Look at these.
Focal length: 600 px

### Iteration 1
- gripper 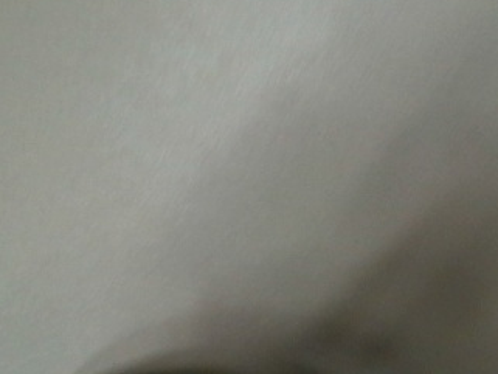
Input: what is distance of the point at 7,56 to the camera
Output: 22.0 centimetres
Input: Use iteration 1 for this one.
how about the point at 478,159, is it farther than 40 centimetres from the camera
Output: no
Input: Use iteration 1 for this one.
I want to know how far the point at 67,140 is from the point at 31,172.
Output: 1.8 centimetres

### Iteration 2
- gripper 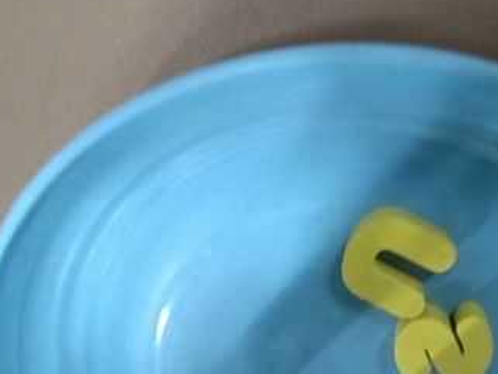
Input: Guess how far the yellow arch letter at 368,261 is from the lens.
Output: 13.6 centimetres
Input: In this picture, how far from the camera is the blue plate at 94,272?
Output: 15.7 centimetres
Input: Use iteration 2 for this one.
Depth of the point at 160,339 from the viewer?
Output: 16.3 centimetres

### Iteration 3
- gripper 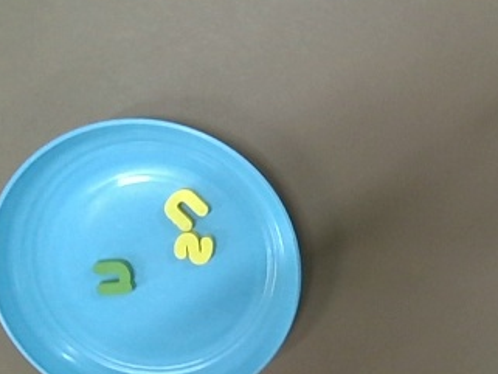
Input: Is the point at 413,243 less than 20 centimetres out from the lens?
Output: no

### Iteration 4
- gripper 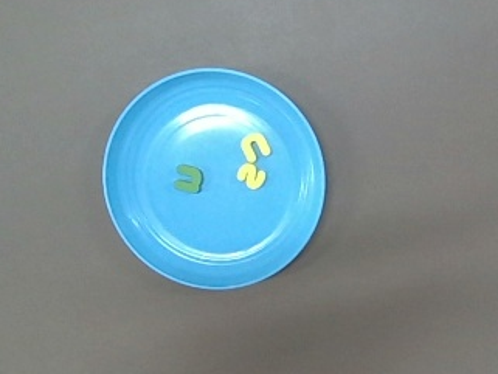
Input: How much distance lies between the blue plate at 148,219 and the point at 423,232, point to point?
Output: 25.8 centimetres
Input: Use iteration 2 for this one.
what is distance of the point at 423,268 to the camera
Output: 14.1 centimetres
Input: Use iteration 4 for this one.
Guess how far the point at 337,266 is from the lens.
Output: 56.5 centimetres
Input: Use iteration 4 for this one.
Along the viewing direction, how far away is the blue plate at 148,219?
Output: 56.5 centimetres
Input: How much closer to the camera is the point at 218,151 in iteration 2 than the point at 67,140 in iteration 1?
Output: 8.2 centimetres
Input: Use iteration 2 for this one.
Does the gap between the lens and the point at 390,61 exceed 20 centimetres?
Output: no
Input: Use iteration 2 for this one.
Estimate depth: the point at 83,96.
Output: 15.2 centimetres
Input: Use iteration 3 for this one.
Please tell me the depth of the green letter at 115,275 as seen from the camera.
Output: 40.7 centimetres
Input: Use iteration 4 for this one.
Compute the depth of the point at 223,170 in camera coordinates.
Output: 55.7 centimetres
